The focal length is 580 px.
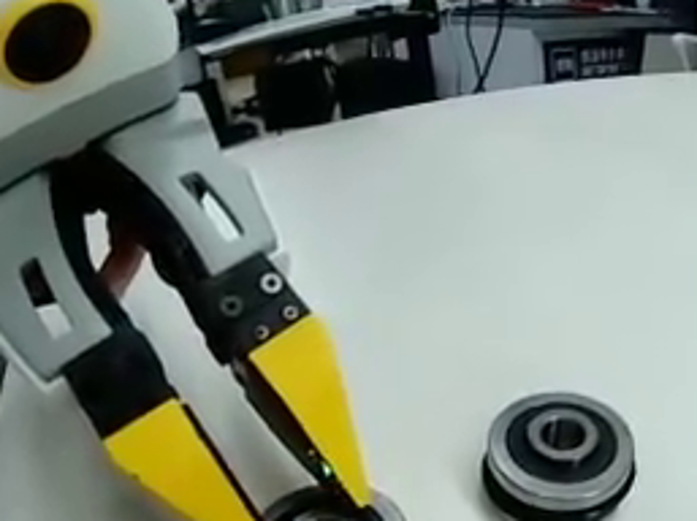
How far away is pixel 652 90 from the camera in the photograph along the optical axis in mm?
618

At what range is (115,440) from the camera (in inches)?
4.62

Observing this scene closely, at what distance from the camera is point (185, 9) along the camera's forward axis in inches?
132.13

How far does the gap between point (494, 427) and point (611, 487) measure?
37 millimetres

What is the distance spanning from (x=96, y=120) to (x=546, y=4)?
2543 millimetres

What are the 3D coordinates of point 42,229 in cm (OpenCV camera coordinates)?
(-7.6, -1.0, 12.9)

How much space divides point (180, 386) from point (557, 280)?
0.171 m

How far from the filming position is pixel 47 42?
101 mm

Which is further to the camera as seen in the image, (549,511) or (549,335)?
(549,335)

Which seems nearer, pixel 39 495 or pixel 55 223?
pixel 55 223

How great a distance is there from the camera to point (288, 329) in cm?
13.9

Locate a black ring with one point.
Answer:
(560,492)

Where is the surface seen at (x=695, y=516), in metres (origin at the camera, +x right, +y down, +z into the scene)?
(0.098, 0.067, 0.127)

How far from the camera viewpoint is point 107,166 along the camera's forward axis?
0.145 meters

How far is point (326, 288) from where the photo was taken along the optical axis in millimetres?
273

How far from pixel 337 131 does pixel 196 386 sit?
1.291 ft

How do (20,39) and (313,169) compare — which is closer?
(20,39)

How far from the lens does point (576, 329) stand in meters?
0.215
